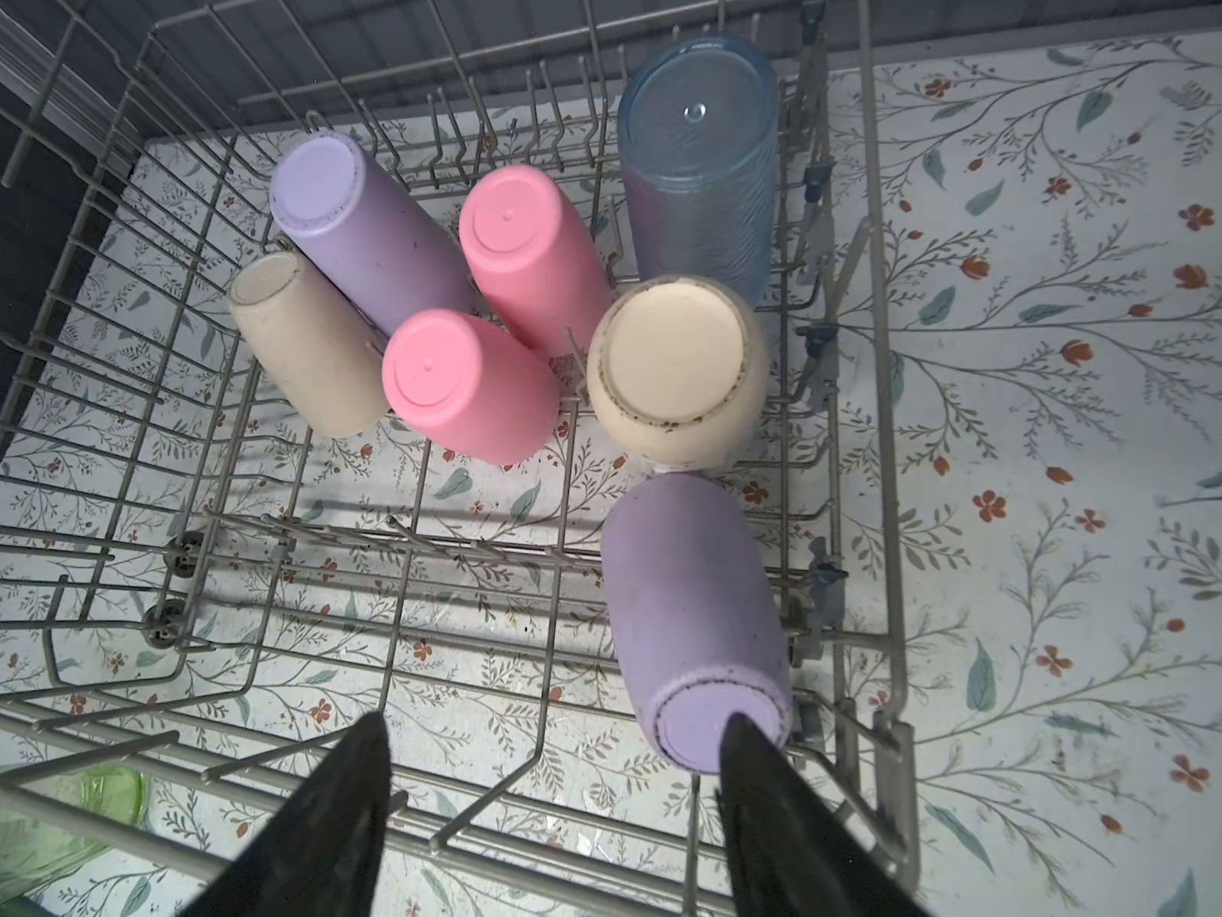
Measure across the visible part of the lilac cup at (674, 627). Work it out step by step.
True size ≈ 6.4 cm
Endpoints: (614, 645), (771, 600)
Size in the image = √((771 - 614)² + (645 - 600)²) = 163 px
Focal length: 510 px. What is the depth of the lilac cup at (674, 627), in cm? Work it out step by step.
Distance = focal length × true size / size in the image = 510 × 6.4 / 163 = 20.0 cm
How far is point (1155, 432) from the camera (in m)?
0.286
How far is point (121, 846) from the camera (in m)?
0.160
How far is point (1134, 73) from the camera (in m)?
0.346
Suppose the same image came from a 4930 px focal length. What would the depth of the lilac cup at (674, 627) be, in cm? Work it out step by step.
Distance = focal length × true size / size in the image = 4930 × 6.4 / 163 = 193.6 cm
